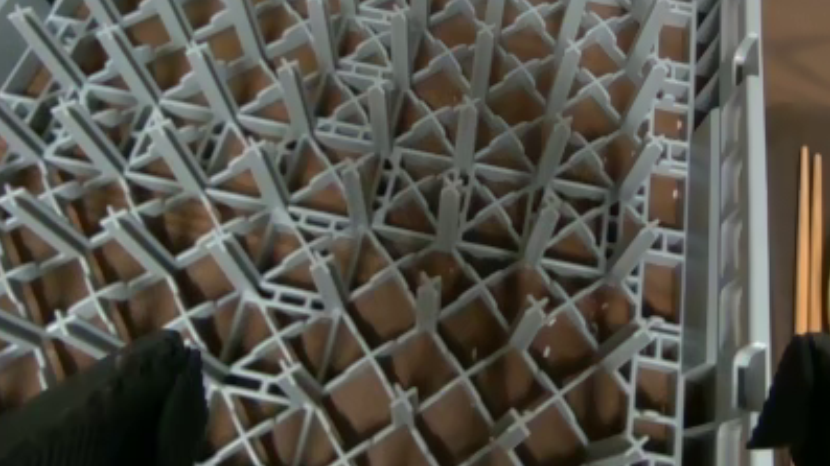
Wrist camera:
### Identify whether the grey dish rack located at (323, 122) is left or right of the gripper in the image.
left

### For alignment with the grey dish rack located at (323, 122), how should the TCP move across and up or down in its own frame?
left by 0.105 m / down by 0.122 m

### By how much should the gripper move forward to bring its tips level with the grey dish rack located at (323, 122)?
0.341 m

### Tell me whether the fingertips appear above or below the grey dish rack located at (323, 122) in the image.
below

